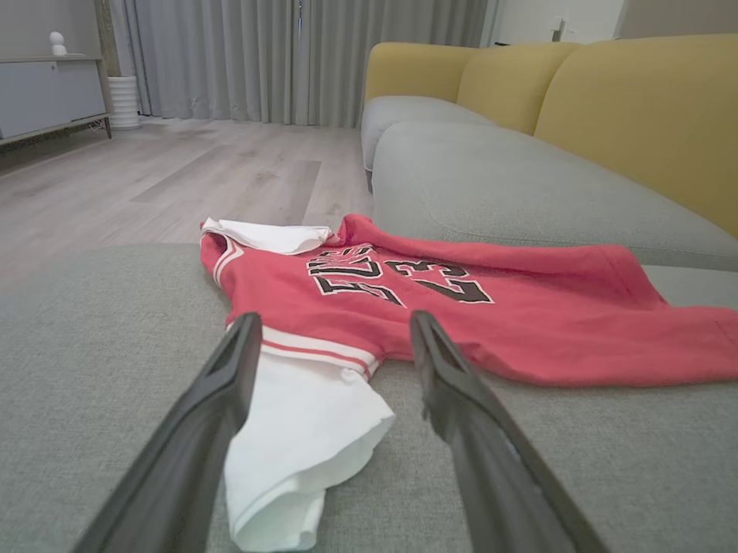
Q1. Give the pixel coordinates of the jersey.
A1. (x=495, y=315)

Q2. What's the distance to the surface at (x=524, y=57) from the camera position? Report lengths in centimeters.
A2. 168.7 cm

